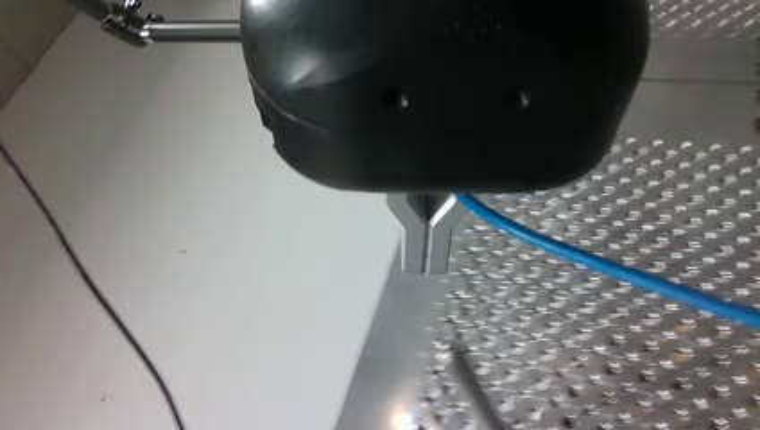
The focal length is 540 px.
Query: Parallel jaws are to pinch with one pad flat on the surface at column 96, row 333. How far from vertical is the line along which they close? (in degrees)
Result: About 0 deg
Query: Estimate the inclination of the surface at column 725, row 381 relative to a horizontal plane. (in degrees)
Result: About 1 deg
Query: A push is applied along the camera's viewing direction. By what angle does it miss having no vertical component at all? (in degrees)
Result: About 52 deg
